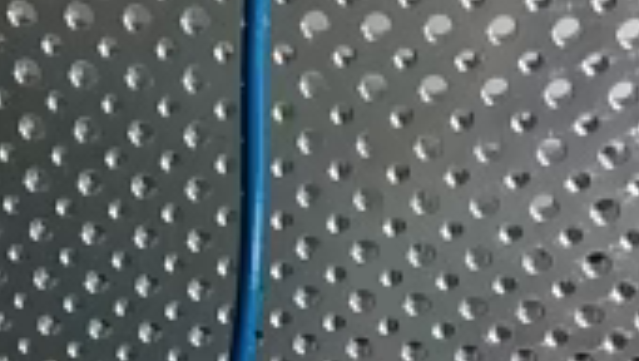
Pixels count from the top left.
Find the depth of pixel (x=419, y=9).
approx. 14.7 in
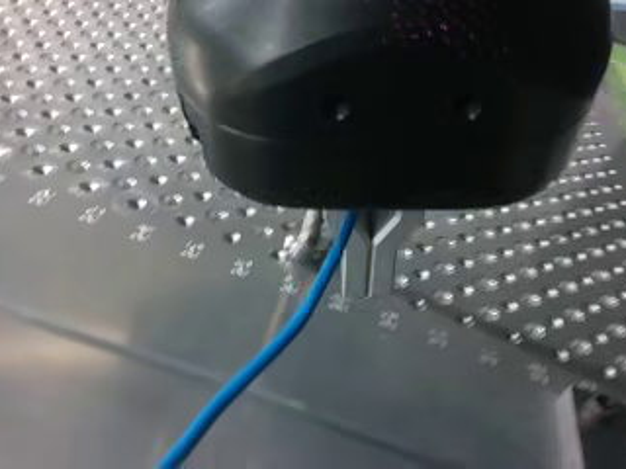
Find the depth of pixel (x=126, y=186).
approx. 9.9 in
